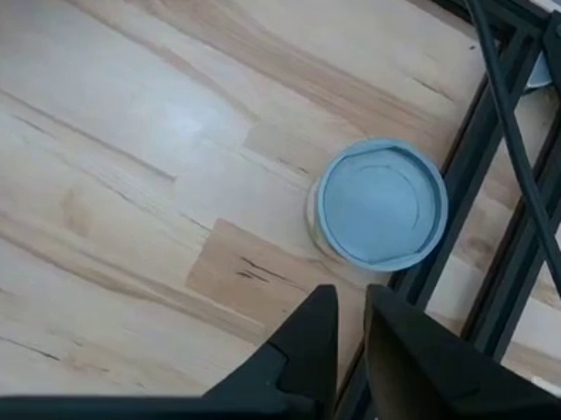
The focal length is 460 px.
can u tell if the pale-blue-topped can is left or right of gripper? right
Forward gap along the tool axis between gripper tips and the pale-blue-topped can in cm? 11.9
